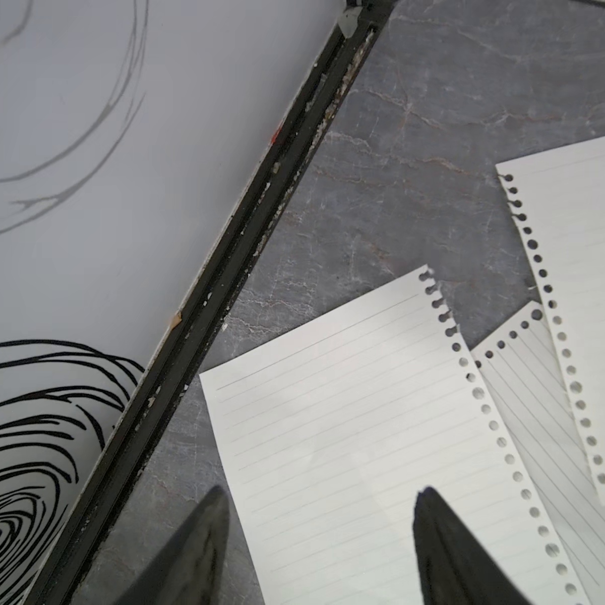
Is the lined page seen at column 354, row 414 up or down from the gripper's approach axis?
down

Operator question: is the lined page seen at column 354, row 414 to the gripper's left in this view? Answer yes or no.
no

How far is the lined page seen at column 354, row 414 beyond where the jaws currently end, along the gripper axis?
4.2 in

